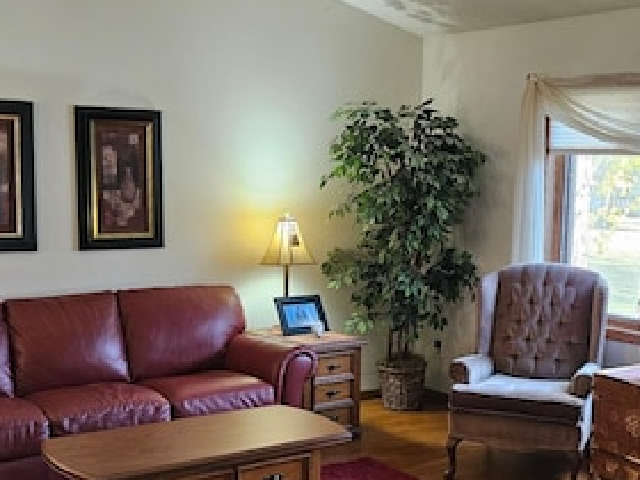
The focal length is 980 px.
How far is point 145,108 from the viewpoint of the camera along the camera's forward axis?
551 centimetres

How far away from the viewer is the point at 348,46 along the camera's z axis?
20.1ft

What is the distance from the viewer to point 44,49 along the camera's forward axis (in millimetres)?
5201

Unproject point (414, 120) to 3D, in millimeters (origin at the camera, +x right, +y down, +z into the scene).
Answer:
(582, -724, 5972)

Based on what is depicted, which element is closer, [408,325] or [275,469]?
[275,469]

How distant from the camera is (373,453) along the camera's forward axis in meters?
5.16

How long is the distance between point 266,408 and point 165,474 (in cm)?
93

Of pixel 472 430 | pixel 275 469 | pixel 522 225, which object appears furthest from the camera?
pixel 522 225

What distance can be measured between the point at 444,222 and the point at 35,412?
8.30ft

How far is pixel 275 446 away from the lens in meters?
3.70

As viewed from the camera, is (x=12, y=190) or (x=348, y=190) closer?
(x=12, y=190)

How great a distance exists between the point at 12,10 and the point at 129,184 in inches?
40.3

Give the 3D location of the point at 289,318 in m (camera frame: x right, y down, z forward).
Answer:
(-0.17, 0.45, 5.63)

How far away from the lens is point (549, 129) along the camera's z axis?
5.59 metres

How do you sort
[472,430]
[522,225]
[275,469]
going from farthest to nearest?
1. [522,225]
2. [472,430]
3. [275,469]

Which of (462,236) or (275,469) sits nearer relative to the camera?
(275,469)

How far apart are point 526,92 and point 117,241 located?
7.92ft

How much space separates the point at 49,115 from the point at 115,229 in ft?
2.20

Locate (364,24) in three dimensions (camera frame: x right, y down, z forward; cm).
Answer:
(29, -134, 620)

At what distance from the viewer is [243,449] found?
367 centimetres

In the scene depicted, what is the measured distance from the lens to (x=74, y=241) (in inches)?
210

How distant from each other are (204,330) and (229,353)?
182mm

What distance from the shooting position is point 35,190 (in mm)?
5191
